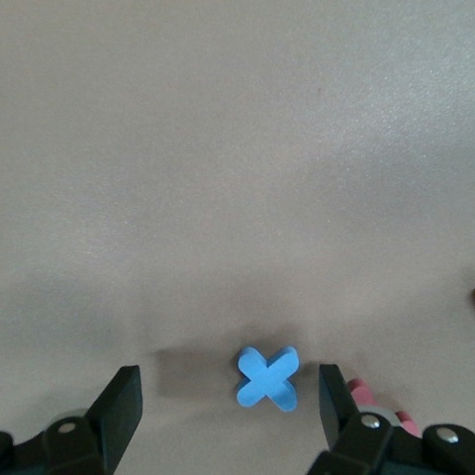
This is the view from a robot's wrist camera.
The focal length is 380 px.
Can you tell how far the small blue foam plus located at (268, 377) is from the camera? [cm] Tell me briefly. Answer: Approximately 15.4 cm.
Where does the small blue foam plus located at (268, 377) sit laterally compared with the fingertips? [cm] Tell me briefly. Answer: 1.6 cm to the right, approximately.
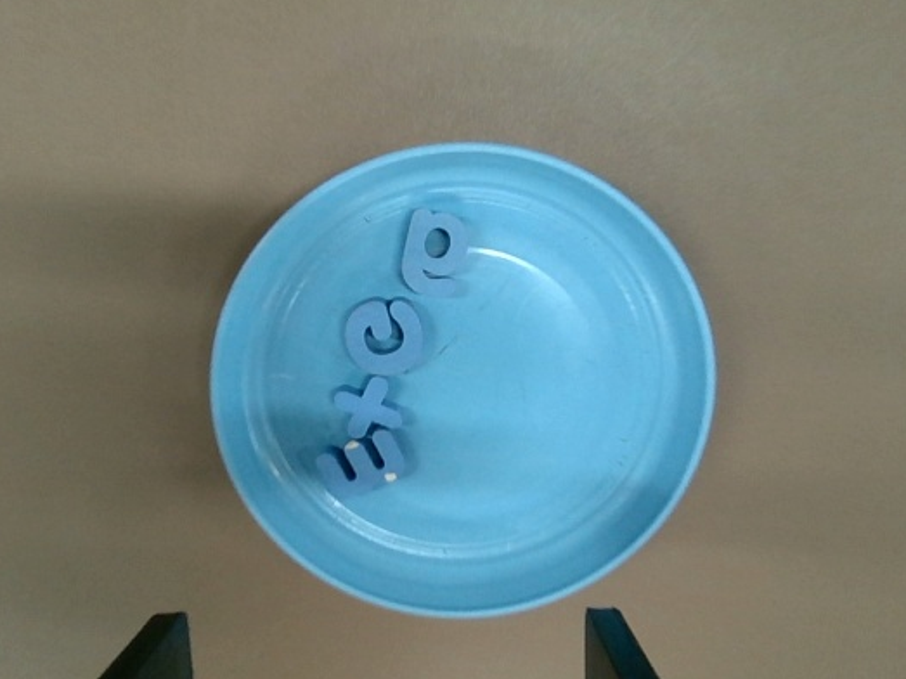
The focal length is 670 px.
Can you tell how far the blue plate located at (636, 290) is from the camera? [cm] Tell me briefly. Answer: Approximately 26.5 cm.
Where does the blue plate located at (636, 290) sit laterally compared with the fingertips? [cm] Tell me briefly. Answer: 9.3 cm to the right, approximately.
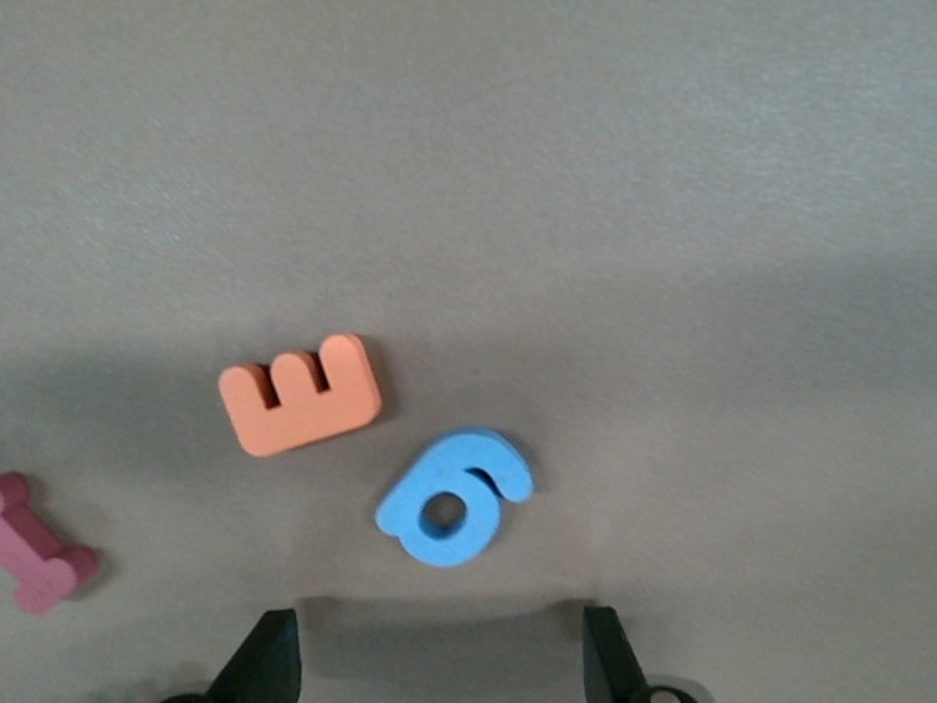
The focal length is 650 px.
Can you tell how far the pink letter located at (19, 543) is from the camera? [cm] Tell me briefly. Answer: Approximately 14.7 cm.
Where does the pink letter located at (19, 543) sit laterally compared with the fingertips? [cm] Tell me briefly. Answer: 9.5 cm to the left, approximately.
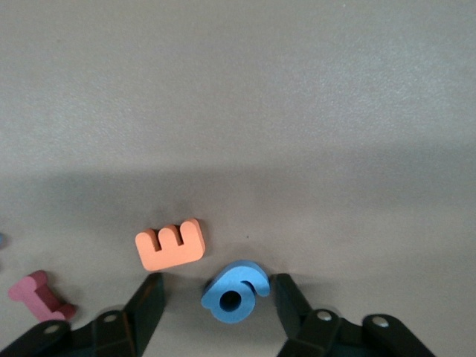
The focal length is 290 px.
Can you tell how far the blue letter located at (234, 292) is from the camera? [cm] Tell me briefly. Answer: Approximately 15.1 cm.
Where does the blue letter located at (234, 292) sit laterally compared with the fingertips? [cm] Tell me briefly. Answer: 0.8 cm to the right, approximately.
